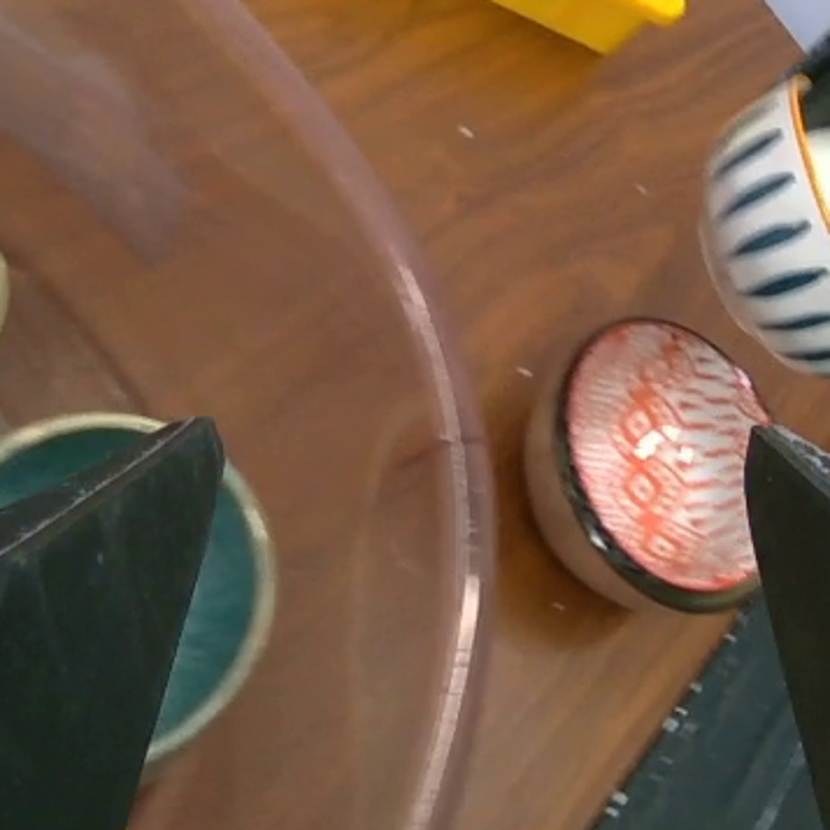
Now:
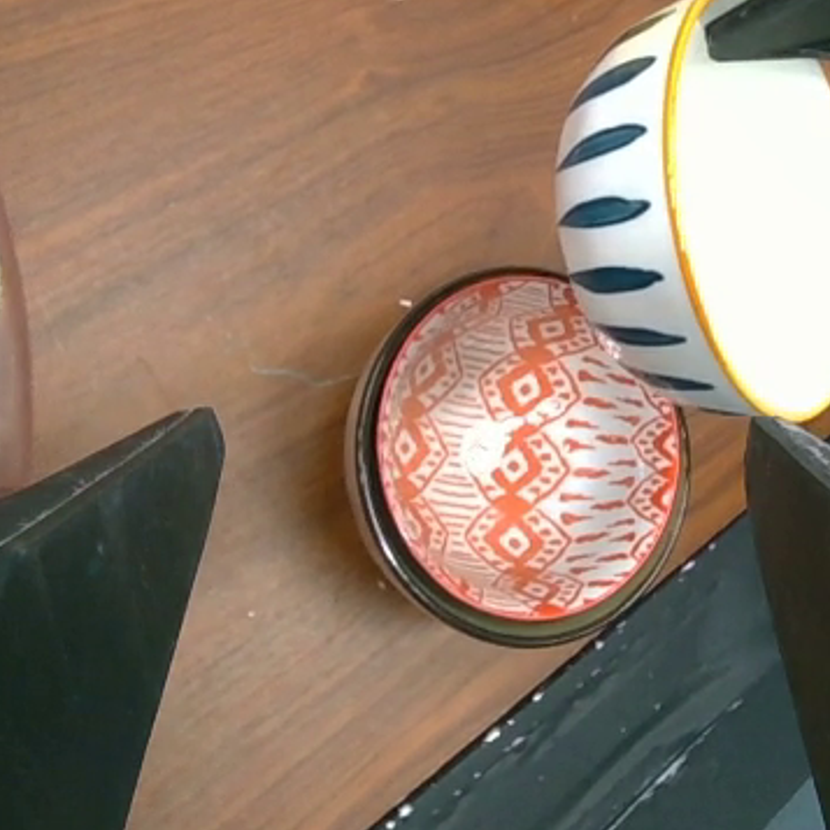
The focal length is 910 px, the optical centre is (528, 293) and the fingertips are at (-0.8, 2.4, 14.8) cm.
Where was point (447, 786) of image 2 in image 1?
[647, 773]
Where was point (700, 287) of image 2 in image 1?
out of view
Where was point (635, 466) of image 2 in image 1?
[740, 469]
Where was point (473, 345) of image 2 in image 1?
[598, 391]
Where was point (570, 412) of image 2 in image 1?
[676, 438]
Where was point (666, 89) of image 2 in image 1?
[799, 146]
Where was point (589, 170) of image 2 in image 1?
[750, 211]
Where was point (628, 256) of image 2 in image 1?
[796, 262]
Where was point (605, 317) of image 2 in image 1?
[772, 316]
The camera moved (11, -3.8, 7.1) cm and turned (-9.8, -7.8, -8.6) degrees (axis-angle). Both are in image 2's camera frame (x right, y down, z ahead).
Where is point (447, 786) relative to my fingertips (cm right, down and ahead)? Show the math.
Match in image 1: (647, 773)
Lens distortion: small
With the camera's turn undone = (647, 773) rotated by (9.8, 7.8, 8.6) degrees = (703, 617)
Disparity in x = 703 − 447 = 256 px
Pixels from centre = 703 − 528 = 175 px
Depth = (focal length × move right − pixels from centre × move ahead) / disparity = (910 × 11 − 175 × 7.1) / 256 = (10010 − 1242.5) / 256 = 8767.5 / 256 = 34.2 cm
Right of the camera ≈ -3.1 cm
Down from the camera ≈ 18.8 cm
From the fingertips = (right, down, depth) − fingertips = (-3.1, 18.8, 34.2) − (-0.8, 2.4, 14.8) = (-2.3, 16.4, 19.4) cm
Between the fingers? no
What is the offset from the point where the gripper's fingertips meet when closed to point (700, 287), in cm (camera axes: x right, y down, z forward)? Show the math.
Match in image 1: out of view, so can't triangulate
Depth ≈ 19.4 cm
Right of the camera = (x − centre x) × depth / focal length = (700 − 528) × 19.4 / 910 = 3.7 cm
Down from the camera = (y − centre y) × depth / focal length = (287 − 293) × 19.4 / 910 = -0.1 cm
From the fingertips = (right, down, depth) − fingertips = (3.7, -0.1, 19.4) − (-0.8, 2.4, 14.8) = (4.5, -2.5, 4.6) cm
Between the fingers? no
